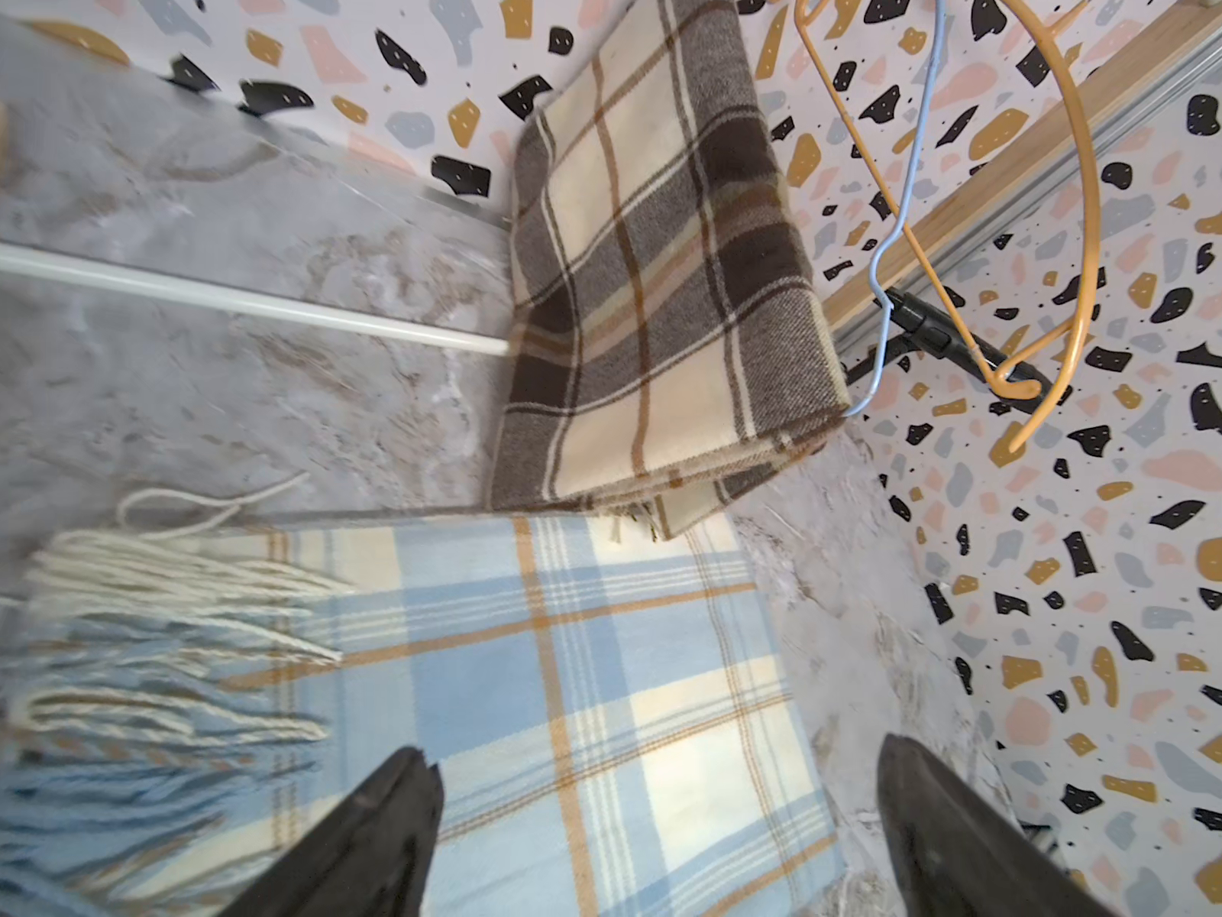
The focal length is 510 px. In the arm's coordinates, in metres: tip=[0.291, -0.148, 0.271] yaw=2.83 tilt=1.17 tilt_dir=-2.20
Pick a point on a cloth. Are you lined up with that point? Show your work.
Cloth: at (676, 387)
Going straight down, the gripper lands at: (373, 821)
Gap right in the picture ≈ 0.090 m
Gap up in the picture ≈ 0.221 m
Picture right, in the arm's axes = (cos(yaw), sin(yaw)) = (cos(2.83), sin(2.83)) = (-0.952, 0.307)
Picture up, in the arm's axes = (-sin(yaw), cos(yaw)) = (-0.307, -0.952)
Move = gap right × picture right + gap up × picture up = 0.090 × (-0.952, 0.307) + 0.221 × (-0.307, -0.952) = (-0.154, -0.183) m
New position = tip + move = (0.291, -0.148) + (-0.154, -0.183) = (0.137, -0.331) m
Distance to move = √((-0.154)² + (-0.183)²) = 0.239 m
Lined up (within 0.02 m)? 0.239 ≥ 0.02, so no
